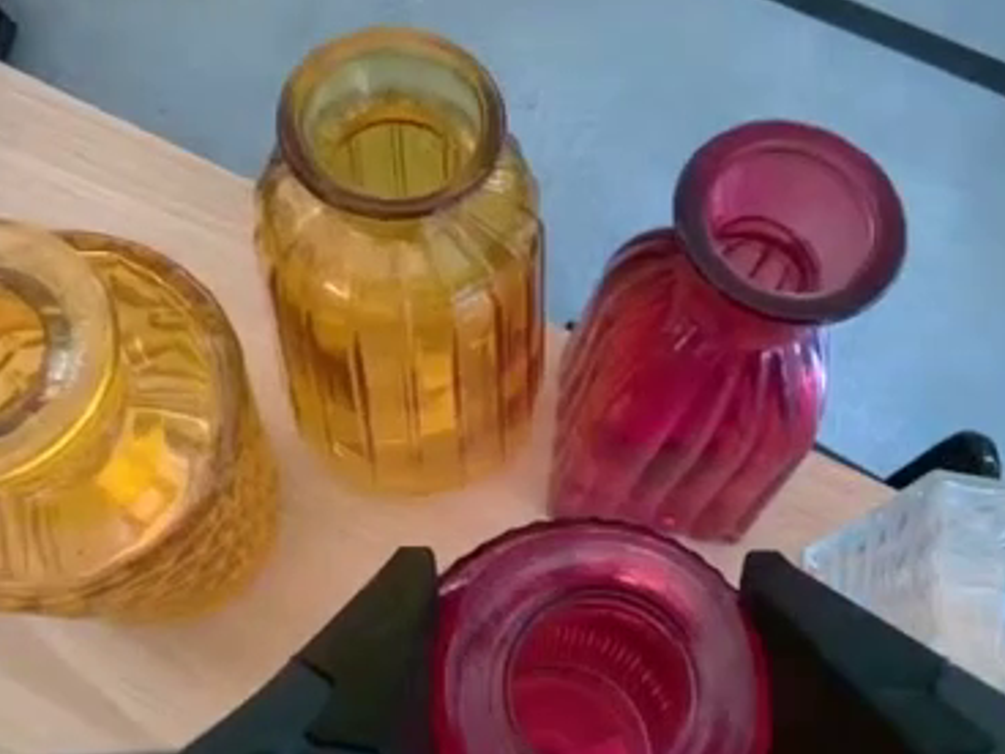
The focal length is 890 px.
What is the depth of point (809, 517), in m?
0.222
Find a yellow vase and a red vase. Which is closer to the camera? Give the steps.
Yellow vase: at (58, 484), depth ≈ 12.8 cm
Red vase: at (695, 351), depth ≈ 14.9 cm
Compare the depths: 12.8 < 14.9
Answer: yellow vase
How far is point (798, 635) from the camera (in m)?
0.084
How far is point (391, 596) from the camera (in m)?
0.092
